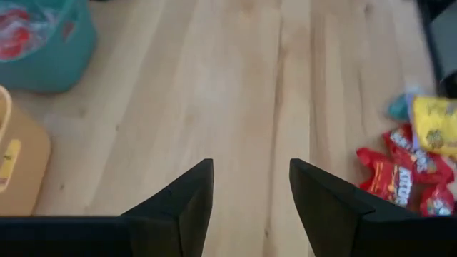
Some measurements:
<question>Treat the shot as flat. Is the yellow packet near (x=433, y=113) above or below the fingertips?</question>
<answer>above</answer>
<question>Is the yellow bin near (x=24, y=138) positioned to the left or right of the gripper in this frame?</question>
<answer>left</answer>
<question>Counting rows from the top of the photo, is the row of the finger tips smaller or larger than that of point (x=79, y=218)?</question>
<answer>smaller</answer>
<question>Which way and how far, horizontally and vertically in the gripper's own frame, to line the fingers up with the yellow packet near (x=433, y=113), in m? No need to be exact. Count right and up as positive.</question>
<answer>(0.24, -0.02)</answer>
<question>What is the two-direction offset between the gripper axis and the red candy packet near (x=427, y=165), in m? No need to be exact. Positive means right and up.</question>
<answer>(0.22, -0.07)</answer>
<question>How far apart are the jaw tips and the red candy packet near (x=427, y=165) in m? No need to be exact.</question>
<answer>0.28</answer>
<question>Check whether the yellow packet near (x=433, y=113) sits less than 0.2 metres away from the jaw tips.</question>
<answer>no</answer>
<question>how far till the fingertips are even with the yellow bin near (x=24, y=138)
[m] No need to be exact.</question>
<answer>0.10</answer>
